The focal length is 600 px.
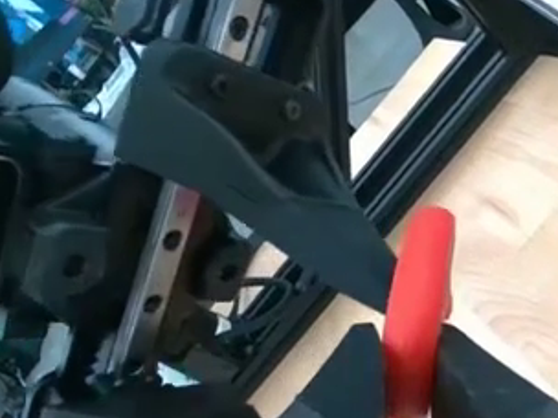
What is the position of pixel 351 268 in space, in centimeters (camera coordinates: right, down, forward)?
(1.5, 1.2, 12.3)

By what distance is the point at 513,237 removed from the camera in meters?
0.358

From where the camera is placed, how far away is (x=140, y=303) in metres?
0.174

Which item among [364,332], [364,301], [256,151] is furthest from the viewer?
[256,151]

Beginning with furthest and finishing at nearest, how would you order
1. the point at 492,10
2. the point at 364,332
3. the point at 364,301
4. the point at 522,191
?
the point at 492,10, the point at 522,191, the point at 364,301, the point at 364,332

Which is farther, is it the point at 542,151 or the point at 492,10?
the point at 492,10

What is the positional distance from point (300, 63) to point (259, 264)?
1.382 feet

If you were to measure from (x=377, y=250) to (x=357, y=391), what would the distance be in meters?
0.056

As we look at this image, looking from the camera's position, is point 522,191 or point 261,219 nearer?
point 261,219

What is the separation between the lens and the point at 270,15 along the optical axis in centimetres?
17.8

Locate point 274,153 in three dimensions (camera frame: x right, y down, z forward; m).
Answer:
(-0.001, -0.015, 0.163)

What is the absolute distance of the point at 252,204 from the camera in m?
0.135

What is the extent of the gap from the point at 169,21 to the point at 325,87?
27.8 centimetres

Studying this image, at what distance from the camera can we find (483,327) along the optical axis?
33.3cm

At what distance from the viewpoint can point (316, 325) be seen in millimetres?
476

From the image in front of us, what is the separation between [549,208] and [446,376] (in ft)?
0.976

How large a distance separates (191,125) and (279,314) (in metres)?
0.365

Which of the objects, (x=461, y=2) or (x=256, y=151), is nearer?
(x=256, y=151)

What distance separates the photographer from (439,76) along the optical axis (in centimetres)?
50.7

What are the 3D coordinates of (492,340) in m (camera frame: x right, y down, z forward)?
(0.122, 0.074, 0.322)

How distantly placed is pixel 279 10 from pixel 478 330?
0.234 meters

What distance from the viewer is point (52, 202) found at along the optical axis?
0.165 m

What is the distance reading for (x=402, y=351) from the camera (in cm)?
9.2
